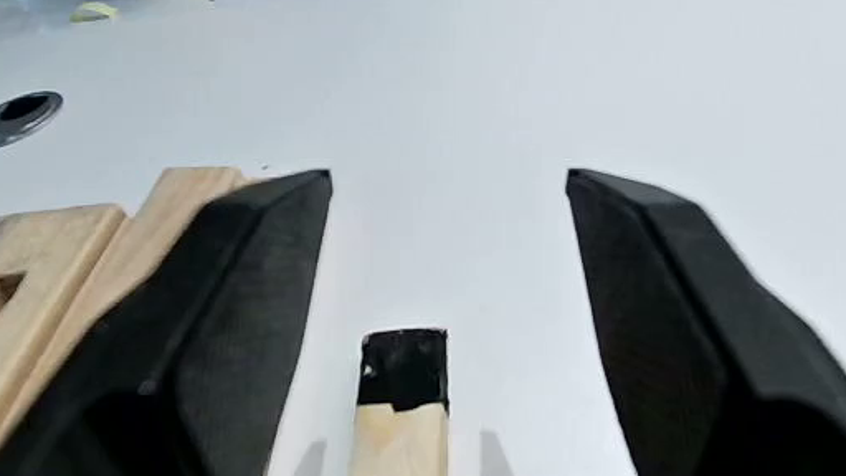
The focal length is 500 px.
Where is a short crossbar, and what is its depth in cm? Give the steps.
Location: (399, 450)
Endpoints: (354, 434), (446, 434)
Size in pixels = 446 - 354 = 92 px
Physical size ≈ 2.3 cm
Depth = focal length × physical size / size in pixels = 500 × 2.3 / 92 = 12.5 cm
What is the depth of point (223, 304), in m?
0.06
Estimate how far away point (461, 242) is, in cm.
18.8
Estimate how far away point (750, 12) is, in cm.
28.0
